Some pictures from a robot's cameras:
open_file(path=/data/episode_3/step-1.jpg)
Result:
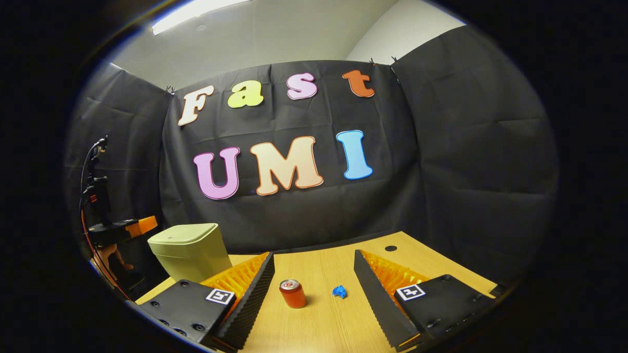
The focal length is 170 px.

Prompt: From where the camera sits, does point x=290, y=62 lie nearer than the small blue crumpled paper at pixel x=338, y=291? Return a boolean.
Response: false

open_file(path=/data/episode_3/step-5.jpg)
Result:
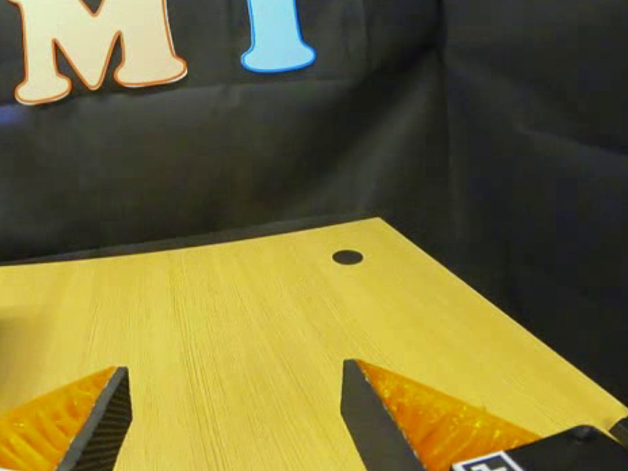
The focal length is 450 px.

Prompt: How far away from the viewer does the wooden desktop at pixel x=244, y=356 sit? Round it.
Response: 54cm

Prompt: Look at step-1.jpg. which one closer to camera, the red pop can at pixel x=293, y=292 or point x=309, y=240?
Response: the red pop can at pixel x=293, y=292

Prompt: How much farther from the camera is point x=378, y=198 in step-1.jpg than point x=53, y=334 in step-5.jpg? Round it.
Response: 33cm

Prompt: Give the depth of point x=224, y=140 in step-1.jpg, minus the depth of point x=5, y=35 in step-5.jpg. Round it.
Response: 23cm

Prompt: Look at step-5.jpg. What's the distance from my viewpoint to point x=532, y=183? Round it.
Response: 86cm

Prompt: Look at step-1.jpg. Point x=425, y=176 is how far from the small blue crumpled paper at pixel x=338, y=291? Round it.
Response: 87cm

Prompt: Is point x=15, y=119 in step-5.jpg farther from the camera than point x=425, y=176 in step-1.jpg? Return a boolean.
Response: false

